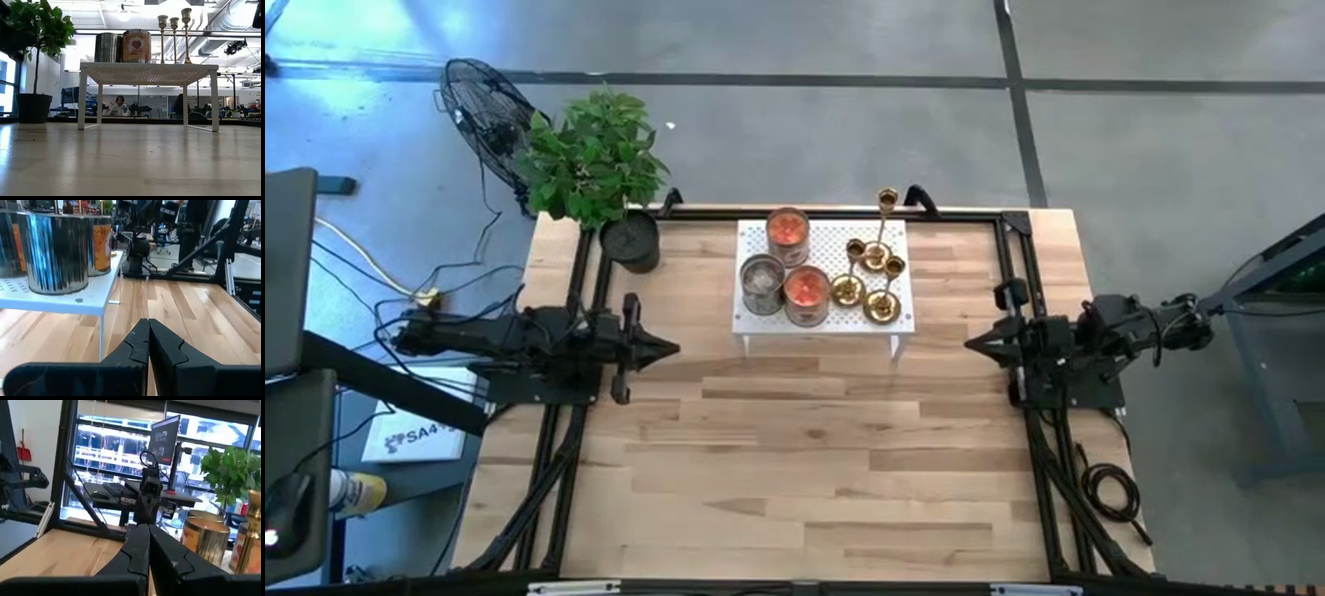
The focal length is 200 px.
Q: How far is the plant @ (237, 473) from me, looking through this camera?
A: 0.6 m B: 1.2 m C: 0.4 m D: 0.8 m
A: A
Q: Which of the spot at pixel (35, 565) or the spot at pixel (225, 430) is the shorter distance from the camera?
A: the spot at pixel (225, 430) B: the spot at pixel (35, 565)
A: B
Q: Let me know the depth of the spot at pixel (188, 441).
A: 7.3 m B: 14.6 m C: 3.6 m
A: C
Q: dist the spot at pixel (98, 577) to the plant @ (237, 473)?
A: 1.0 m B: 0.6 m C: 1.6 m D: 2.5 m
A: B
